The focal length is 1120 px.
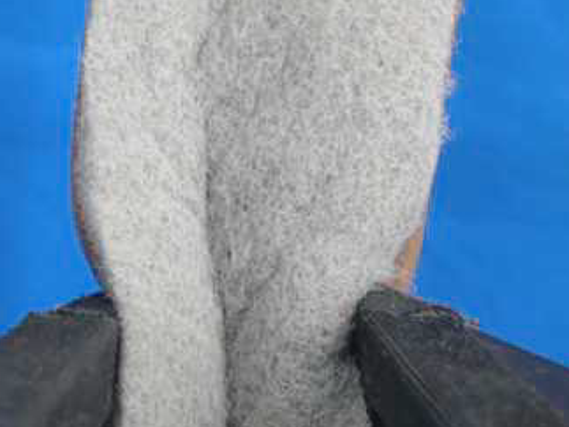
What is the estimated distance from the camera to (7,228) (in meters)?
0.280

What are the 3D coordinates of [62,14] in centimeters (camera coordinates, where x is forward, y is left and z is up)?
(29.7, 5.9, 5.2)

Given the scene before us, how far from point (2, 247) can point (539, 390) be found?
19.5 cm

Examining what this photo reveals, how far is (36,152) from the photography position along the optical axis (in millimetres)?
286

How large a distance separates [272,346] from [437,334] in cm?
2.0

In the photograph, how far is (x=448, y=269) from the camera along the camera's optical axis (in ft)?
0.915

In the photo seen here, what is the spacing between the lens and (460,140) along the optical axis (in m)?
0.289

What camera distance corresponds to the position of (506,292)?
0.278 m

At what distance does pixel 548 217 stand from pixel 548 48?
0.150 feet

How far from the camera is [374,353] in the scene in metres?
0.138

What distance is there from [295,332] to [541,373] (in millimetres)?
32

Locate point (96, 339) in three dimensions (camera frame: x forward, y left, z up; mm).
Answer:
(132, 22, -15)

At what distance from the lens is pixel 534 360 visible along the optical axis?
0.401 feet

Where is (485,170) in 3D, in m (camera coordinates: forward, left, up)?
(0.287, -0.051, 0.011)

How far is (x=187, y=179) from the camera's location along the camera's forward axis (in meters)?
0.137

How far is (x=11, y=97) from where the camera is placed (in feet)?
0.951

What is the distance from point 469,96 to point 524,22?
0.026 metres
